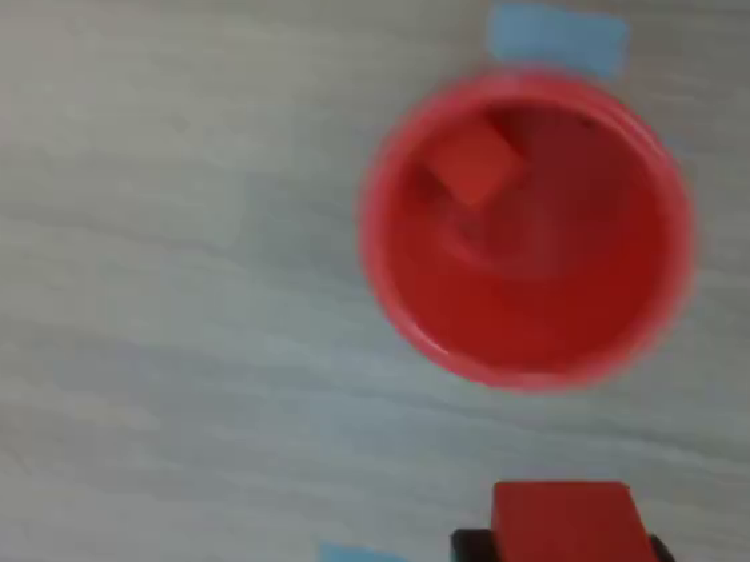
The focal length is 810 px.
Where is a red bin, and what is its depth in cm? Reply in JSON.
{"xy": [526, 215], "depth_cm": 30.1}
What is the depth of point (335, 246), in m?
0.33
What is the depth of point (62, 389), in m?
0.38
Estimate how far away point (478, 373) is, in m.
0.26
